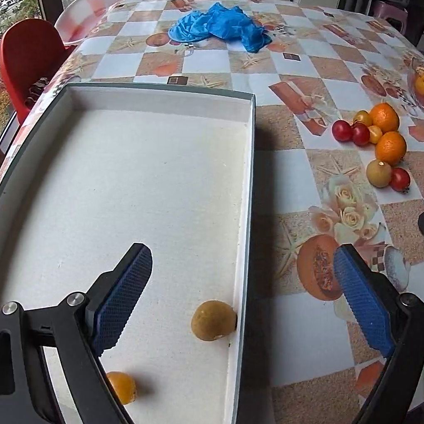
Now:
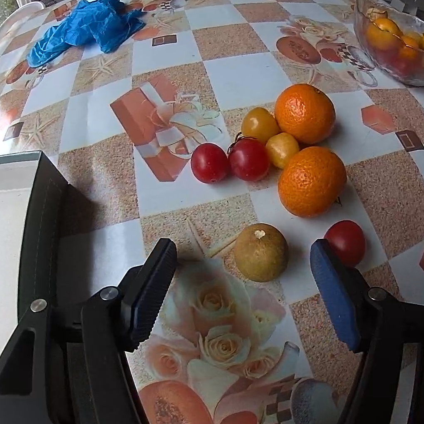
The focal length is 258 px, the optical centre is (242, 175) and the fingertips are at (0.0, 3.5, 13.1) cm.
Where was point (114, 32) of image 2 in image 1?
[256, 39]
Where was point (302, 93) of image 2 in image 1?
[386, 107]
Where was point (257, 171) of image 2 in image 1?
[364, 140]
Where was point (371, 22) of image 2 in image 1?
[419, 76]
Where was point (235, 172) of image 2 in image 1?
[353, 138]
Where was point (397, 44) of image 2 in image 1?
out of view
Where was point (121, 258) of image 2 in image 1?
[297, 166]
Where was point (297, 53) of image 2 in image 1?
[373, 87]
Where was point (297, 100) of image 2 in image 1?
[384, 110]
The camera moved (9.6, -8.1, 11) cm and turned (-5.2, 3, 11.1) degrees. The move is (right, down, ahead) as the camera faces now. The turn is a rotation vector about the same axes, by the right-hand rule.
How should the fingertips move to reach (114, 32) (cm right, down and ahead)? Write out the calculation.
Match in image 1: (256, 39)
Lens distortion: too large to triangulate
Depth by eye ≈ 21.9 cm
Right of the camera ≈ -13.6 cm
Down from the camera ≈ -15.2 cm
Offset = (right, down, depth) - fingertips = (-13.6, -15.2, 21.9) - (0.0, 3.5, 13.1) = (-13.6, -18.7, 8.8) cm
Would closing now pinch that exact spot? no
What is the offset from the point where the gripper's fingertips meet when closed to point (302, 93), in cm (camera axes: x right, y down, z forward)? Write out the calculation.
Match in image 1: (386, 107)
Lens distortion: too large to triangulate
Depth by eye ≈ 14.3 cm
Right of the camera ≈ 3.5 cm
Down from the camera ≈ -4.8 cm
Offset = (right, down, depth) - fingertips = (3.5, -4.8, 14.3) - (0.0, 3.5, 13.1) = (3.5, -8.3, 1.2) cm
Would closing now pinch that exact spot? no
